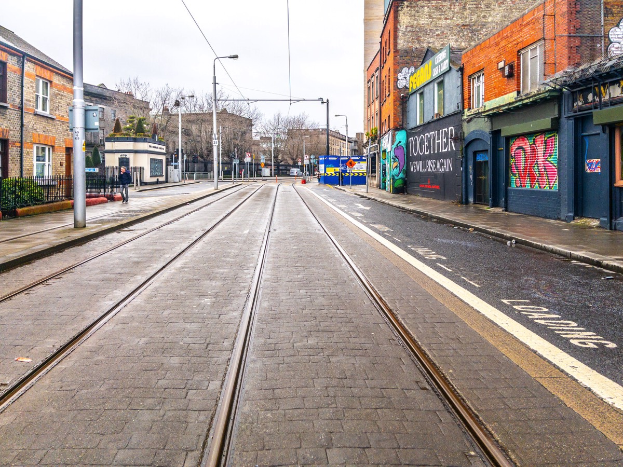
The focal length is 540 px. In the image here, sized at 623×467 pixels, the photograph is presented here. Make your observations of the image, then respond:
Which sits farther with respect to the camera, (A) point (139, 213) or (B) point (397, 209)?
(B) point (397, 209)

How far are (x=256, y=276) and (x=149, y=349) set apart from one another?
3.26 m

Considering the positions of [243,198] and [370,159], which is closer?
[243,198]

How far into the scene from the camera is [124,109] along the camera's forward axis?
66438 mm

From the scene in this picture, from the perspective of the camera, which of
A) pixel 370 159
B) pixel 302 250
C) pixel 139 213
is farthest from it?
pixel 370 159

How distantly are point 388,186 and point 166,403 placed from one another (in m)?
35.4

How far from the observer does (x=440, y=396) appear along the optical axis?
3.76 meters

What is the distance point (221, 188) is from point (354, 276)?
33970 millimetres

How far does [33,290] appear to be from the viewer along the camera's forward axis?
7016 millimetres

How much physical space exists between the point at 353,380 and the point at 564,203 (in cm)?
1378

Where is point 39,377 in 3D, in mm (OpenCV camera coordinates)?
(-2033, 1078, 4059)

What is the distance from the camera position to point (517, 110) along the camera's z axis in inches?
720

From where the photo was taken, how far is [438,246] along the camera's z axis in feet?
37.5

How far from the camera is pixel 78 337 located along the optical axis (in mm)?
5043

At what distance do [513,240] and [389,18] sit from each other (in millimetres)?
27443

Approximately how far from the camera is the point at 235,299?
6527 millimetres

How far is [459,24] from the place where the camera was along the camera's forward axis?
33562 mm

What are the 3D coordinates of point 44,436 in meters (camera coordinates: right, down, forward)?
(-1.55, 1.18, 3.15)

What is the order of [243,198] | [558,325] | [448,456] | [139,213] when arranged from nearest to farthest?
1. [448,456]
2. [558,325]
3. [139,213]
4. [243,198]

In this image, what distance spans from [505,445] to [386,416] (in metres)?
0.72

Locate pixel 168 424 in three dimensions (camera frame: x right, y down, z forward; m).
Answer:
(-0.86, 1.16, 3.29)

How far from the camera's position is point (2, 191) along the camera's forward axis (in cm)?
1563
